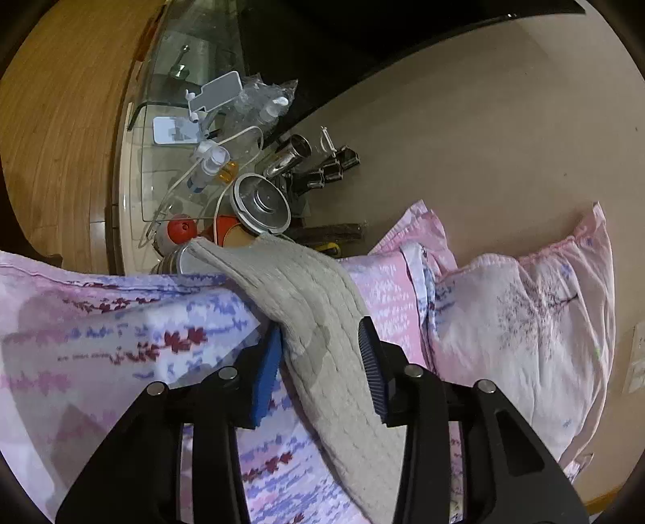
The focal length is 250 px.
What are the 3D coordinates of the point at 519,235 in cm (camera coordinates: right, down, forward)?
(34.9, -4.7, 33.9)

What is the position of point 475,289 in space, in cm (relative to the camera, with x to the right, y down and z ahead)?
(19.7, 3.6, 27.6)

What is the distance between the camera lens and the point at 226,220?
433mm

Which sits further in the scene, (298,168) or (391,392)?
(298,168)

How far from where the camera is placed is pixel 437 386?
0.216 ft

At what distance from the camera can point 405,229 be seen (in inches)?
16.44

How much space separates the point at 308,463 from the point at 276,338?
80 millimetres

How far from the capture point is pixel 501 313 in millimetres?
246

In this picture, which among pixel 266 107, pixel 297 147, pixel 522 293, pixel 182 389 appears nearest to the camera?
pixel 182 389

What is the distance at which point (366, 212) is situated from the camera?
531 mm

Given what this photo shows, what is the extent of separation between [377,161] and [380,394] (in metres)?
0.503

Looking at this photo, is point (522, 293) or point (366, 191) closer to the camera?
point (522, 293)

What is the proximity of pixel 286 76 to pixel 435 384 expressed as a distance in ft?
1.770

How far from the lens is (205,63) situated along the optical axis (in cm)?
48.7

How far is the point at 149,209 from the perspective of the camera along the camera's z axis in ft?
1.251

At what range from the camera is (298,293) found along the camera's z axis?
133 mm

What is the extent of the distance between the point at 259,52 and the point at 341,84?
334 millimetres

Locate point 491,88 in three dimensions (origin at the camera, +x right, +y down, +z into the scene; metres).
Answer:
(0.322, -0.331, 0.302)

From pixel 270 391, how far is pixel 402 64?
60.5 centimetres

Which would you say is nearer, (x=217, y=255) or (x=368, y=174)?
(x=217, y=255)

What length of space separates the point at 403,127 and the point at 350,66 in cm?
18.2

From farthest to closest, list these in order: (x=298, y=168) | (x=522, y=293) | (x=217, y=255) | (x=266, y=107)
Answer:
(x=298, y=168) → (x=266, y=107) → (x=522, y=293) → (x=217, y=255)

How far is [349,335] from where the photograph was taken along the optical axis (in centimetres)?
14.5
